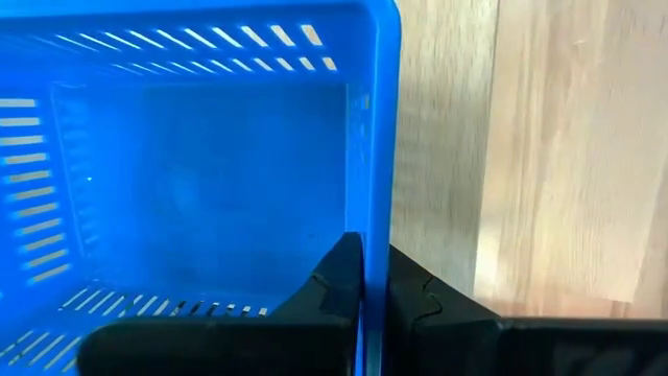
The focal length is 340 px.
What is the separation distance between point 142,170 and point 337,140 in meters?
0.129

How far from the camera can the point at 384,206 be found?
0.072 metres

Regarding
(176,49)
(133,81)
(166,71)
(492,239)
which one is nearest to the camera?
(176,49)

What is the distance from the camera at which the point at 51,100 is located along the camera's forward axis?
21.1 cm

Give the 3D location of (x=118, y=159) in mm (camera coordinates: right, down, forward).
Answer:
(-141, -21, 217)

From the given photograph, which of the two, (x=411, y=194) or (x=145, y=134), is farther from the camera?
(x=411, y=194)

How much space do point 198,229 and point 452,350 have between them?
202 millimetres

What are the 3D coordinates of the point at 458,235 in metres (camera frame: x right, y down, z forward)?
(0.094, 0.034, 0.258)

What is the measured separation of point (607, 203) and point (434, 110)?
0.129m

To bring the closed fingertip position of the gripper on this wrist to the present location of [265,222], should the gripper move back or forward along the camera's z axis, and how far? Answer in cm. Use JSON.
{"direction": "forward", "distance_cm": 10.0}

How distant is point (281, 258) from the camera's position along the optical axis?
212 mm

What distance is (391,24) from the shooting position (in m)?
0.065

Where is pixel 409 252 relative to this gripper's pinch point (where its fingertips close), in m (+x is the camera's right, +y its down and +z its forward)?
(0.049, 0.031, 0.165)

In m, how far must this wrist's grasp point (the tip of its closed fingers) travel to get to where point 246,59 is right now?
0.095

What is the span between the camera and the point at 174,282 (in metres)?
0.229

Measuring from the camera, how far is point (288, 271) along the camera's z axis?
0.213 m

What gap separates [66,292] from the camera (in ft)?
0.724

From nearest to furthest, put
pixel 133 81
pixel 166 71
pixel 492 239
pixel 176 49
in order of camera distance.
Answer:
1. pixel 176 49
2. pixel 166 71
3. pixel 133 81
4. pixel 492 239

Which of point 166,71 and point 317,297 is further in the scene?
point 166,71

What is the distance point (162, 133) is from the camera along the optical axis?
0.208 m

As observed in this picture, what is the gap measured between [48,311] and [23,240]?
0.048 metres

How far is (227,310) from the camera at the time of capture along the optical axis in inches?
8.29

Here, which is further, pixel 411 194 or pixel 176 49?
pixel 411 194

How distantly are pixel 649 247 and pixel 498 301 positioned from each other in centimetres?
10.2

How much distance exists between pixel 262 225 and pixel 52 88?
158 millimetres

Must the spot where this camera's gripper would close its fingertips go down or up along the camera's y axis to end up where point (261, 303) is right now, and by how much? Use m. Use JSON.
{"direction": "down", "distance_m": 0.052}

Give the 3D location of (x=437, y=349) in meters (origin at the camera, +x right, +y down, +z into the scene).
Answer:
(0.015, 0.024, 0.050)
